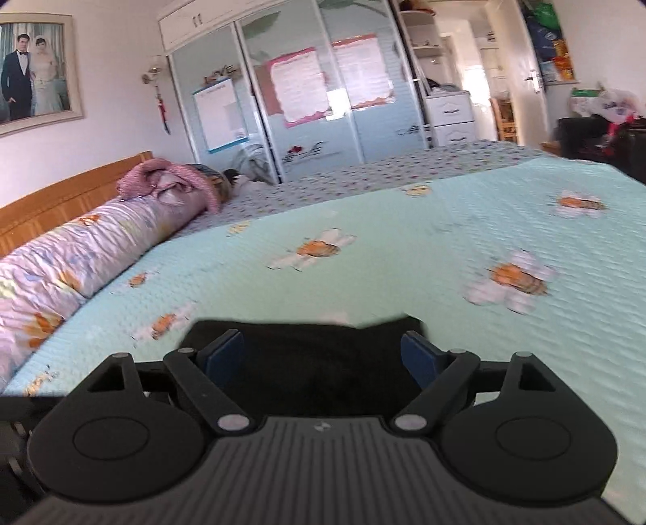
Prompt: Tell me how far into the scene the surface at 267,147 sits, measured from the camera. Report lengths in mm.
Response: 2359 mm

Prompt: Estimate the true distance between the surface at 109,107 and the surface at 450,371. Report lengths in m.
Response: 2.312 m

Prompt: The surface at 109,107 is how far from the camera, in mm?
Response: 1443 mm

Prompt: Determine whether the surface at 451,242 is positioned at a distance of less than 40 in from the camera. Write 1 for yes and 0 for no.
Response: 1

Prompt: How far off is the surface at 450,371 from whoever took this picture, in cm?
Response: 7.9 cm

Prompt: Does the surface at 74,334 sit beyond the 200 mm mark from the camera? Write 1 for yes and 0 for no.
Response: 1

